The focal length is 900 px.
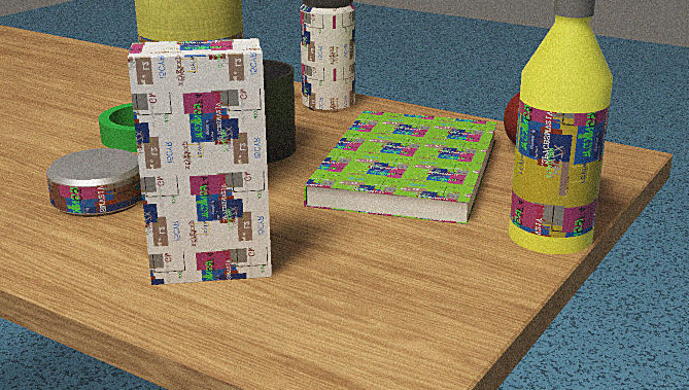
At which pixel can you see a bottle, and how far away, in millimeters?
(561, 134), 680 millimeters

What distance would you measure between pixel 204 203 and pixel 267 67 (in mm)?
317

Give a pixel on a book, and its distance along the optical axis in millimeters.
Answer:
(405,168), 833 millimeters

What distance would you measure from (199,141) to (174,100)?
3.4 cm

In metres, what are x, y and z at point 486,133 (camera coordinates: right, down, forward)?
(0.146, -0.063, 0.920)

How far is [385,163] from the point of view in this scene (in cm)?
84.5

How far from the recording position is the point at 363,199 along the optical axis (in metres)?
0.790

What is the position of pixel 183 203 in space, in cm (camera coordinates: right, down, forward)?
(-11.7, 0.6, 65.2)

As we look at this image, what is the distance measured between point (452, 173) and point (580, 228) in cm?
14.7

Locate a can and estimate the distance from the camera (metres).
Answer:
(95,182), 0.773 metres

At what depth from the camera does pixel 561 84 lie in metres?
0.666

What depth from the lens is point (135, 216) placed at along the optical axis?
788mm

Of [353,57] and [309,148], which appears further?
[353,57]

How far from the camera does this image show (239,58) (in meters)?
0.615

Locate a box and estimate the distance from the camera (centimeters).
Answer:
(202, 158), 64.1 centimeters

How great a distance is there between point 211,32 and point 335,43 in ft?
0.985

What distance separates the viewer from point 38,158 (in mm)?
914

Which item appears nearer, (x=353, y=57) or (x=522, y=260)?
(x=522, y=260)

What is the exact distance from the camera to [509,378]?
7.095ft

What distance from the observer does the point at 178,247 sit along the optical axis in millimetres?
666
